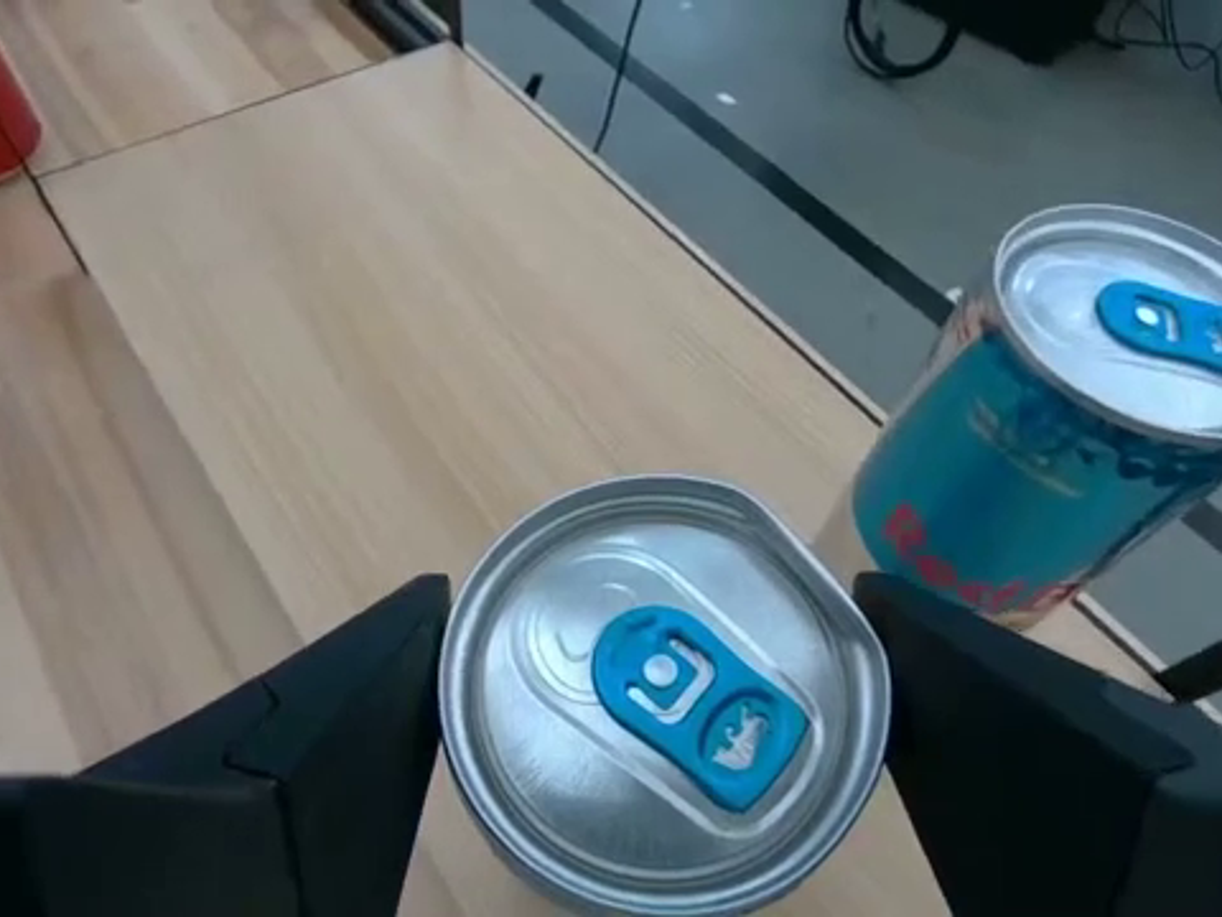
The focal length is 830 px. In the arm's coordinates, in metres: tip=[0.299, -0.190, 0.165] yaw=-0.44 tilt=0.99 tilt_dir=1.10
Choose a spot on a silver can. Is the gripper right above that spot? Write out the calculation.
Silver can: pixel (663, 694)
Spot straight below the gripper: (665, 601)
Offset right in the image ~ -0.002 m
Offset up in the image ~ -0.016 m
Image right, in the arm's axes = (cos(yaw), sin(yaw)) = (cos(-0.44), sin(-0.44)) = (0.905, -0.426)
Image up, in the arm's axes = (-sin(yaw), cos(yaw)) = (0.426, 0.905)
Move = offset right * image right + offset up * image up = -0.002 * (0.905, -0.426) + (-0.016) * (0.426, 0.905) = (-0.009, -0.014) m
Goal = tip + move = (0.299, -0.190) + (-0.009, -0.014) = (0.290, -0.204) m
Length of the move = sqrt((-0.009)**2 + (-0.014)**2) = 0.017 m
Lined up (within 0.02 m)? 0.017 < 0.02, so yes
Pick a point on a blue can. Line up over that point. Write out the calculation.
Blue can: pixel (1088, 421)
Spot straight below the gripper: (665, 601)
Offset right in the image ~ 0.071 m
Offset up in the image ~ 0.035 m
Image right, in the arm's axes = (cos(yaw), sin(yaw)) = (cos(-0.44), sin(-0.44)) = (0.905, -0.426)
Image up, in the arm's axes = (-sin(yaw), cos(yaw)) = (0.426, 0.905)
Move = offset right * image right + offset up * image up = 0.071 * (0.905, -0.426) + 0.035 * (0.426, 0.905) = (0.079, 0.001) m
Goal = tip + move = (0.299, -0.190) + (0.079, 0.001) = (0.378, -0.189) m
Length of the move = sqrt(0.079**2 + 0.001**2) = 0.079 m
Already lined up (within 0.02 m)? 0.079 >= 0.02, so no
